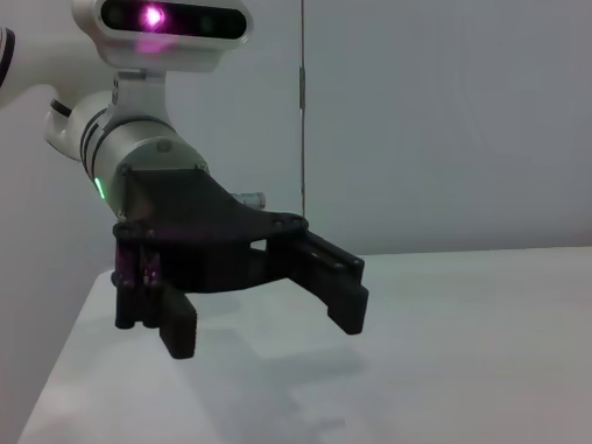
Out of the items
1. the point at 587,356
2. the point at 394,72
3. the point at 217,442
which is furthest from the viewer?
the point at 394,72

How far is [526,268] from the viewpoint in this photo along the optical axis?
71.0cm

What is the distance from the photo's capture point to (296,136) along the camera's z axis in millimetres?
706

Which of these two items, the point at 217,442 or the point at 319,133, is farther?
the point at 319,133

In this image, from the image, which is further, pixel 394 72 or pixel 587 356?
pixel 394 72

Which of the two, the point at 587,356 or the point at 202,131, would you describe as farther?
the point at 202,131

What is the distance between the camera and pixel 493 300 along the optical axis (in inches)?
24.93

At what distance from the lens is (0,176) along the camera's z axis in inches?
27.58

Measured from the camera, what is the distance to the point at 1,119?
68.0 centimetres

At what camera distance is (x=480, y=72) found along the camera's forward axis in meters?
0.704

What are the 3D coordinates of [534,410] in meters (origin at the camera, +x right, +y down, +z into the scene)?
(0.153, 0.122, 0.462)

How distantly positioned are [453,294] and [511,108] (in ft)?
0.683

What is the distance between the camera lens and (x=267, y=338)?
1.810ft

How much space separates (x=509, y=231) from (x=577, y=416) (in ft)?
1.093

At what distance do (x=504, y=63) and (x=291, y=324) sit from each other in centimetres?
34.2

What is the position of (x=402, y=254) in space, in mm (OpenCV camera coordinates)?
(112, 34, 746)

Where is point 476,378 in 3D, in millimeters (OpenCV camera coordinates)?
(126, 109, 498)

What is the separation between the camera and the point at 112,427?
438 millimetres

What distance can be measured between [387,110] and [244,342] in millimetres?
292

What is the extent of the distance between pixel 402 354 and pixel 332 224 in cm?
23.8

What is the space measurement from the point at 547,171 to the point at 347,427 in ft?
1.393

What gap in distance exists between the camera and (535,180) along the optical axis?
0.748 meters

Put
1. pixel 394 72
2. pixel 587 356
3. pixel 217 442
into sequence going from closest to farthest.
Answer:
pixel 217 442, pixel 587 356, pixel 394 72
